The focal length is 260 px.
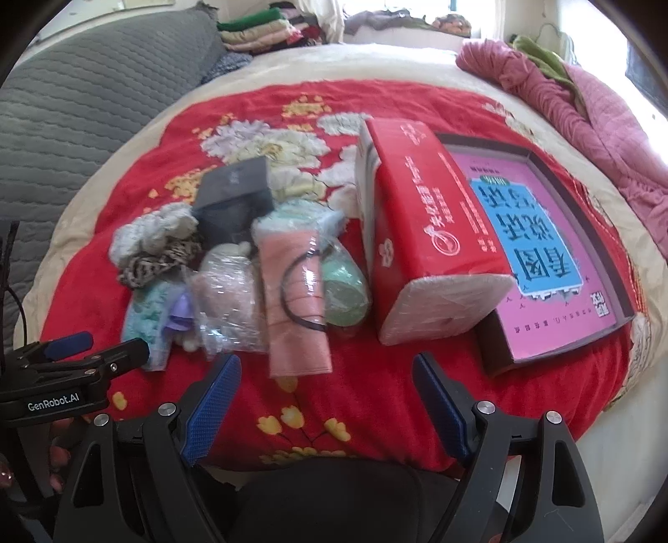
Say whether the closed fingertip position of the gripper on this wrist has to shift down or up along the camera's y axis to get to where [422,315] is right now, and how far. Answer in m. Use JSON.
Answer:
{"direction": "up", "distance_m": 0.020}

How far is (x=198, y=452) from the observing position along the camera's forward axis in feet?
0.209

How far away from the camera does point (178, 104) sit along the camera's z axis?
0.643m

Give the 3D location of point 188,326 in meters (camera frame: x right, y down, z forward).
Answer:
(-0.100, 0.029, 0.163)

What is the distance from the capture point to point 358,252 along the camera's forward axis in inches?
8.79

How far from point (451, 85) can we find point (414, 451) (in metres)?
0.895

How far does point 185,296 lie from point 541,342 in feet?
0.945

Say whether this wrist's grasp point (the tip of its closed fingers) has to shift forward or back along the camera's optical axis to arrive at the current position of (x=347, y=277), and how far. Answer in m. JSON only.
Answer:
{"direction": "forward", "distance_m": 0.031}

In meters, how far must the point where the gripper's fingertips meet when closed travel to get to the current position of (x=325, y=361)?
0.005

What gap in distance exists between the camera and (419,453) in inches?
5.92

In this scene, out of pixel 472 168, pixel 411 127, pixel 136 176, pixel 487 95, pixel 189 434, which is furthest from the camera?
pixel 487 95

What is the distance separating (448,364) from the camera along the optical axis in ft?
0.550

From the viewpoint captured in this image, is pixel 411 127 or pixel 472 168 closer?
pixel 411 127

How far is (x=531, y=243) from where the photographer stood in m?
0.213

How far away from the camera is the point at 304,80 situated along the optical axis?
1.866 feet

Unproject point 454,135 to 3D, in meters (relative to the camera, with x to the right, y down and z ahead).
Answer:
(0.175, -0.211, 0.284)

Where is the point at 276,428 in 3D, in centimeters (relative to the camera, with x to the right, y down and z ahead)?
(-3.7, 10.2, 16.2)

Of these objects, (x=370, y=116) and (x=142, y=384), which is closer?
(x=142, y=384)

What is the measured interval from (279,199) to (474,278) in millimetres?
231

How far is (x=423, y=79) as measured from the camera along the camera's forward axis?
56.2 centimetres

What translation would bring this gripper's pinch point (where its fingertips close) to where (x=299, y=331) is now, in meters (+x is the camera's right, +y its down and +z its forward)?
(-0.017, -0.012, 0.011)

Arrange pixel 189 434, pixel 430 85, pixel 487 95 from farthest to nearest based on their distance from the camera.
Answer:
pixel 487 95, pixel 430 85, pixel 189 434

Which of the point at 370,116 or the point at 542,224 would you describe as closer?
the point at 542,224

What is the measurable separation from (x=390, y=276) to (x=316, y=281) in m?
0.042

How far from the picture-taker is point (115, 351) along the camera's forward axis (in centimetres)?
11.3

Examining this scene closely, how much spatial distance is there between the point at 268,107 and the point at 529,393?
2.001 ft

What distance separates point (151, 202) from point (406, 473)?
44.2cm
